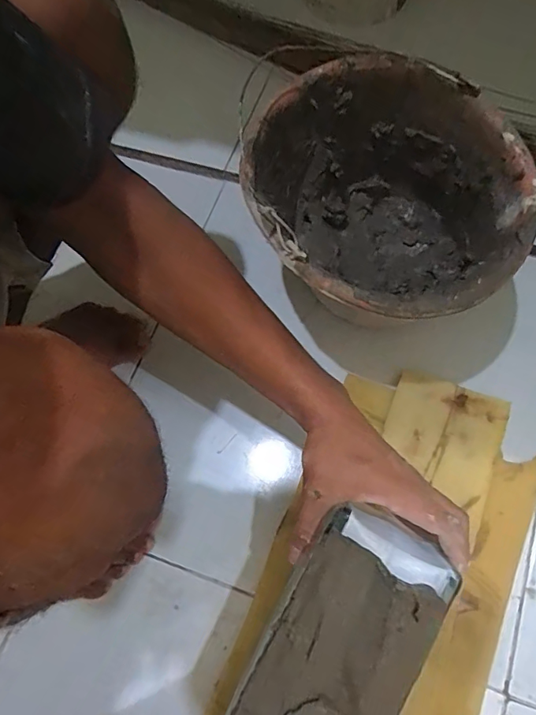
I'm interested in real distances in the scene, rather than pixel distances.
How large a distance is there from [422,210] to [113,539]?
0.546 meters

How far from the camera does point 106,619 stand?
53.8cm

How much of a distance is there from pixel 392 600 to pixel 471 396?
0.305 meters

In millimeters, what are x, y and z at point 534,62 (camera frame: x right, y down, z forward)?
(564, -623, 967)

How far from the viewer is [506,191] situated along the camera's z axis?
0.458 m

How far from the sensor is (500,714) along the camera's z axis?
0.458 meters

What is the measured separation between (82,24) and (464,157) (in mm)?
377

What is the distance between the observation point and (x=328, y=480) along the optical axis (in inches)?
13.90

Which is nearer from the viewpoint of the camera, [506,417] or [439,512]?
[439,512]

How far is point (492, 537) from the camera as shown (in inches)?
19.68

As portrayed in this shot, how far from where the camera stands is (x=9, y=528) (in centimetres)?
19.1

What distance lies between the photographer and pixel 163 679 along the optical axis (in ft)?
1.679

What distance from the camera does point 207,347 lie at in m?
0.405

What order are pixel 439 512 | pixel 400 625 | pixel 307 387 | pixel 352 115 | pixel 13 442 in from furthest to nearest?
1. pixel 352 115
2. pixel 307 387
3. pixel 439 512
4. pixel 400 625
5. pixel 13 442

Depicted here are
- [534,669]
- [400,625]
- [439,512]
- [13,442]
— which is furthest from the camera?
[534,669]

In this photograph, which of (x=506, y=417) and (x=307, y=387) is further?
(x=506, y=417)

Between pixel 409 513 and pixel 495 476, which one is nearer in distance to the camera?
pixel 409 513

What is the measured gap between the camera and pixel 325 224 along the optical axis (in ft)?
2.021

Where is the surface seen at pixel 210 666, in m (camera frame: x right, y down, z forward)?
(-0.057, 0.317, 0.505)

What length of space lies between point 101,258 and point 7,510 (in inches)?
9.91

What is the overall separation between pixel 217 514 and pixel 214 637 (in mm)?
122

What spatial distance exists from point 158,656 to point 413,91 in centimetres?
64.9

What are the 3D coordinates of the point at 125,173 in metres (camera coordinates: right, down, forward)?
(-0.105, -0.137, 0.369)
